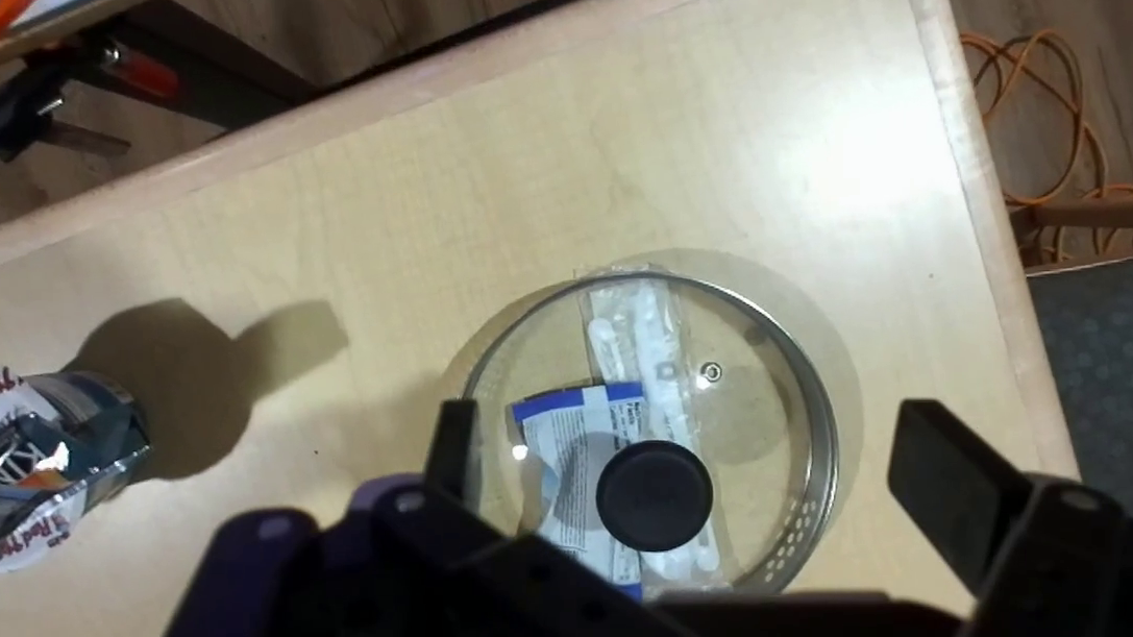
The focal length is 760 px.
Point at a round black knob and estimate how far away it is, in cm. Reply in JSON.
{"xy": [656, 490], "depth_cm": 35.2}
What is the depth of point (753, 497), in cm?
43.9
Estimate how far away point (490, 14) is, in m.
1.17
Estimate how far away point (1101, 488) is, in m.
0.75
